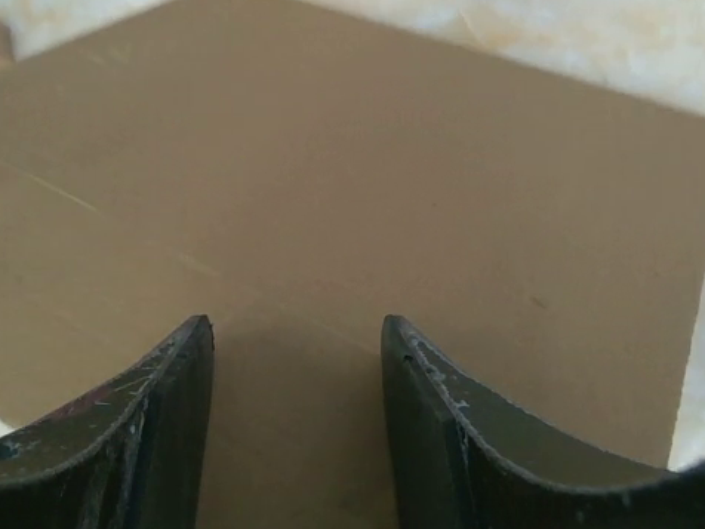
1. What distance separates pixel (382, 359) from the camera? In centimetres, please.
Around 14.6 cm.
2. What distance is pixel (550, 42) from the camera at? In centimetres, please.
Somewhere near 34.2 cm.
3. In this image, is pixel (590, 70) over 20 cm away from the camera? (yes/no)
yes
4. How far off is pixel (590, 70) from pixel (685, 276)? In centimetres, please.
I'd say 17.7 cm.
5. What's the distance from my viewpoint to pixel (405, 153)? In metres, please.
0.224 m or so.
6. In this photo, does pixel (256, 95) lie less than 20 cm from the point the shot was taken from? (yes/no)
no
